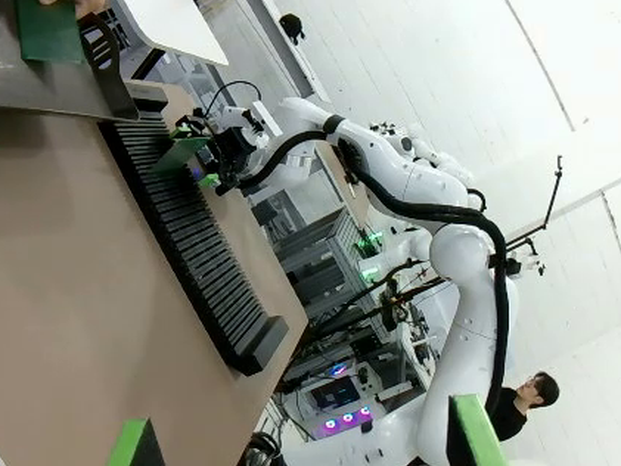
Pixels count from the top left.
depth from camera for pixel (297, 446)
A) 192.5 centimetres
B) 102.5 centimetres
B
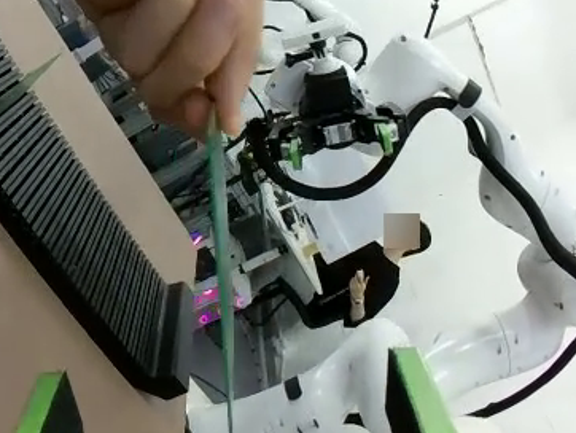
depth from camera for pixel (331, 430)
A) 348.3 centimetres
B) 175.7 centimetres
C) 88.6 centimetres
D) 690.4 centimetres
C
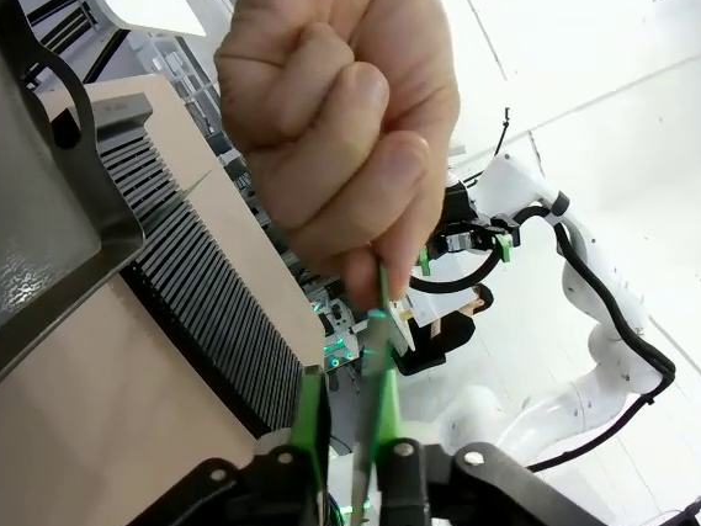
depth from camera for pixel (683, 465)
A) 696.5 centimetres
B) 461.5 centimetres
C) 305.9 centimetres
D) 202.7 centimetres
D
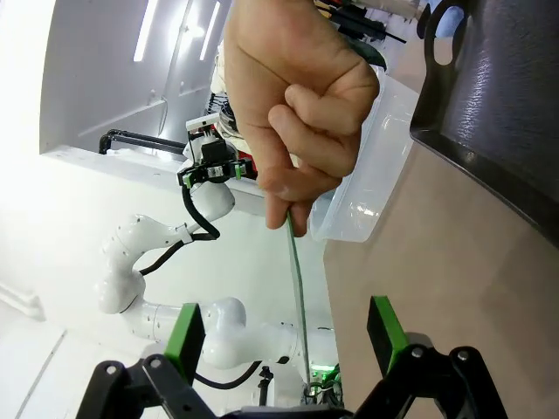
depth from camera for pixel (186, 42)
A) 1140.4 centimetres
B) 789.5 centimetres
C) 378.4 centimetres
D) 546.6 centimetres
C
